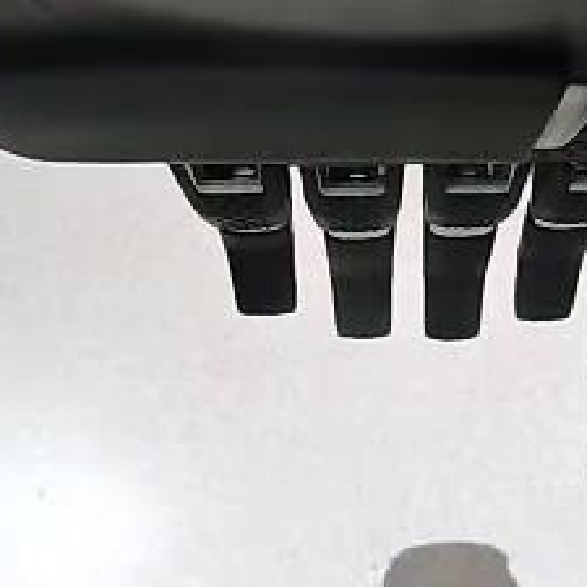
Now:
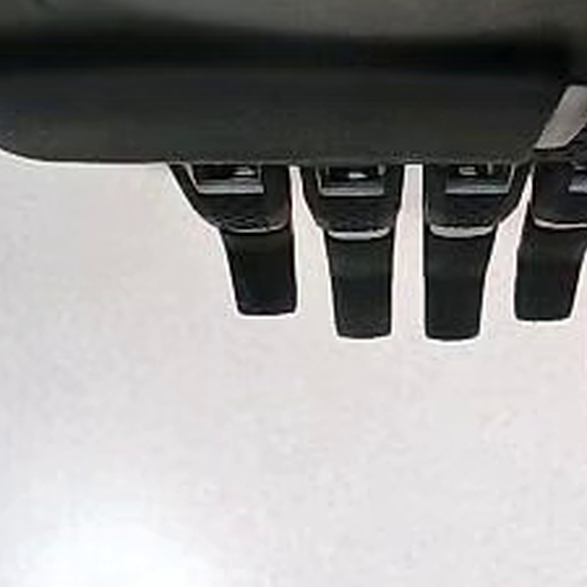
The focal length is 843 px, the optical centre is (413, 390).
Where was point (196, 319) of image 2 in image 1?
[133, 222]
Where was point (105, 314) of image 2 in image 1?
[35, 216]
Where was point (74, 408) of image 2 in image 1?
[6, 313]
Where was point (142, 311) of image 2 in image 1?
[74, 214]
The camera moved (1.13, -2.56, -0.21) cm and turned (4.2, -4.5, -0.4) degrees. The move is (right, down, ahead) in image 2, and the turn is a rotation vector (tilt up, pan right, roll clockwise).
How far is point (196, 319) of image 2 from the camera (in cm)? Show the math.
In image 1: (133, 222)
Lens distortion: small
With the camera's turn undone = (133, 222) rotated by (-4.2, 4.5, 0.4) degrees = (209, 287)
Parallax in y = 287 - 319 = -32 px
Pixels from centre = 287 - 390 = -103 px
Depth = (focal length · move down - pixels from centre · move ahead) / parallax = (843 · (-2.56) - (-103) · (-0.21)) / (-32) = (-2158.08 - 21.63) / (-32) = -2179.71 / (-32) = 68.1 cm
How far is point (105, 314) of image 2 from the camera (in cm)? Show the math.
In image 1: (35, 216)
Lens distortion: small
With the camera's turn undone = (35, 216) rotated by (-4.2, 4.5, 0.4) degrees = (117, 282)
Parallax in y = 282 - 314 = -32 px
Pixels from centre = 282 - 390 = -108 px
Depth = (focal length · move down - pixels from centre · move ahead) / parallax = (843 · (-2.56) - (-108) · (-0.21)) / (-32) = (-2158.08 - 22.68) / (-32) = -2180.76 / (-32) = 68.1 cm
